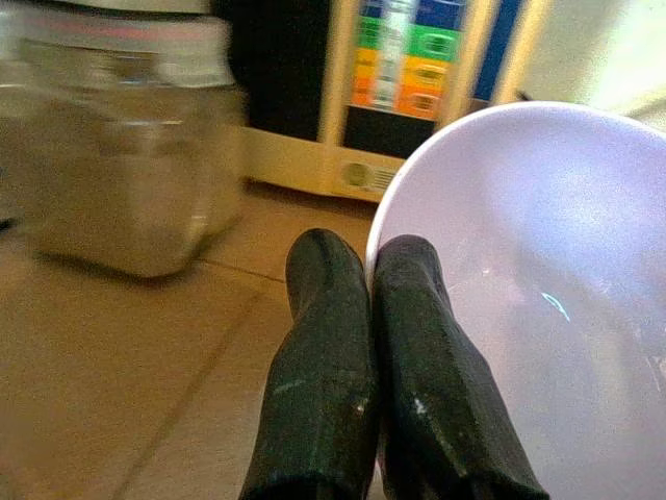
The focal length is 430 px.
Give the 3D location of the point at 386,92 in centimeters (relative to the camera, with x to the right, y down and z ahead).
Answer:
(3.7, -11.4, 29.9)

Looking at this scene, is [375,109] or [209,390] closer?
[209,390]

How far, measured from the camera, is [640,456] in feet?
0.447

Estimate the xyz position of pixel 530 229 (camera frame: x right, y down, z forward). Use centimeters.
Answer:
(7.3, -0.8, 15.6)

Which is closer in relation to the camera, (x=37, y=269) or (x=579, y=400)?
(x=579, y=400)

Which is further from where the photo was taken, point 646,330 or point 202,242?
point 202,242

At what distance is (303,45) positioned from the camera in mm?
295

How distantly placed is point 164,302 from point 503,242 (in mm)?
192

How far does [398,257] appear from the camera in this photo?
89mm

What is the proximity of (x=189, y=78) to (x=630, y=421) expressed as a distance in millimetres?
239

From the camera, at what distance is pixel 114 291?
25.2cm

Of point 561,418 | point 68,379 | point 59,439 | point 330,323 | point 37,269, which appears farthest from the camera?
point 37,269

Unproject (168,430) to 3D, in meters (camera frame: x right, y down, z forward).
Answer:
(-0.073, 0.079, 0.184)

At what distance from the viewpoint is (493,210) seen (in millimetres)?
152

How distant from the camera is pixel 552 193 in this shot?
15.0 cm

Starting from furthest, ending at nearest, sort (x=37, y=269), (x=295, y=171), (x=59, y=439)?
(x=295, y=171), (x=37, y=269), (x=59, y=439)

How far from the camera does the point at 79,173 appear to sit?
221mm

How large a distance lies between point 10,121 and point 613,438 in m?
0.296

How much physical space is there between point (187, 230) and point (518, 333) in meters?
0.190

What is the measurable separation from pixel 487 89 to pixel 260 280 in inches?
7.95

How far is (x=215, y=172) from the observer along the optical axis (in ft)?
0.865

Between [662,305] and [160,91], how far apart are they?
0.233 meters

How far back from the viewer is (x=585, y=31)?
39.3cm
